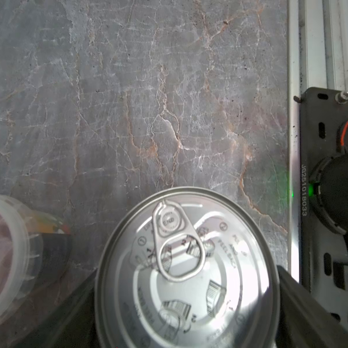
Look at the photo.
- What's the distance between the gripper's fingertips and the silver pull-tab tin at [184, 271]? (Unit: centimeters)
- About 2.4 centimeters from the silver pull-tab tin at [184, 271].
